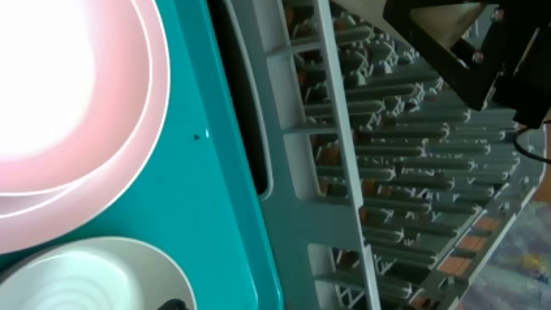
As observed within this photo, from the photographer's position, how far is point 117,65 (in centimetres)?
23.3

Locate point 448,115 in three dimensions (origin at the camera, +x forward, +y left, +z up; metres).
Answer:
(0.443, -0.184, 0.042)

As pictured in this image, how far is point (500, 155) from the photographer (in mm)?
610

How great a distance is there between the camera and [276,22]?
269 millimetres

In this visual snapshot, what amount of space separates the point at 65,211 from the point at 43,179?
1.34 inches

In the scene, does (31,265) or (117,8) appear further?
(117,8)

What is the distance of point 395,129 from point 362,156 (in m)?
0.095

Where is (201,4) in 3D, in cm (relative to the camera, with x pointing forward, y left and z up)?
(28.5, 4.9, 9.9)

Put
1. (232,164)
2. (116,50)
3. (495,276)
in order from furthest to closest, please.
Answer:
(495,276) > (232,164) > (116,50)

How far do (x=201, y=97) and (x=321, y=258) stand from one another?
0.147 metres

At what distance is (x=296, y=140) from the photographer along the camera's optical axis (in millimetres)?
289

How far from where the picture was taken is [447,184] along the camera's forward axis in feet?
1.297

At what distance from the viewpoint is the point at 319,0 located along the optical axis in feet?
0.784

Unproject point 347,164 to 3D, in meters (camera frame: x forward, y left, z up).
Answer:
(0.264, -0.045, -0.006)

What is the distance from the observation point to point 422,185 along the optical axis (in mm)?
418

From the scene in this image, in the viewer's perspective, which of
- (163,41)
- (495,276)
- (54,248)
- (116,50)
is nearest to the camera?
(54,248)

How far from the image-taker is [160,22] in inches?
10.01

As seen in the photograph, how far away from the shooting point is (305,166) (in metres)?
0.294

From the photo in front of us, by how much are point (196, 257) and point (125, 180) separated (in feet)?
0.295

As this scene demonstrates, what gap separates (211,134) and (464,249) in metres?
0.331

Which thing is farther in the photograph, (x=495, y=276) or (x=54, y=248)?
(x=495, y=276)

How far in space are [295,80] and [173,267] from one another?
0.137m

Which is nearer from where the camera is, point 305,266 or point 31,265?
point 31,265
